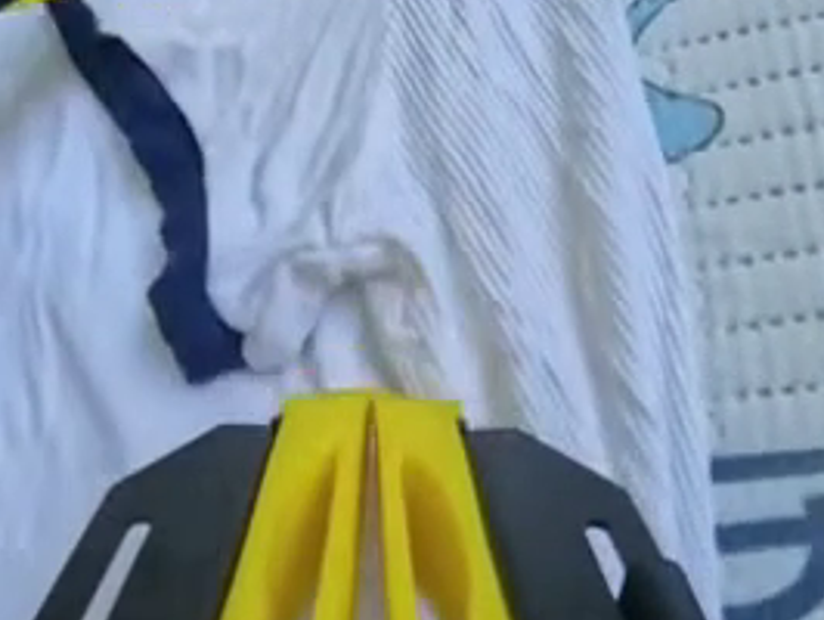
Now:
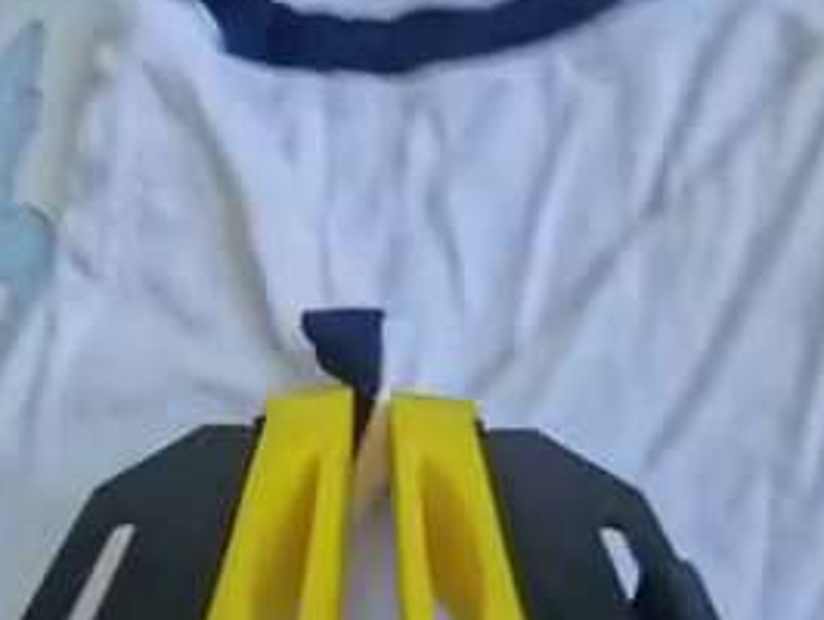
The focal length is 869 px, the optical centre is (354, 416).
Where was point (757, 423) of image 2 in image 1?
out of view
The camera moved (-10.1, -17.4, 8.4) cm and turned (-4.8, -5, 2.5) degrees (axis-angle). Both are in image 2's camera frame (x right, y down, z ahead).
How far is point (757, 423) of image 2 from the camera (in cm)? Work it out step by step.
Same point in image 1: out of view, so can't triangulate
Depth by eye ~ 15.5 cm
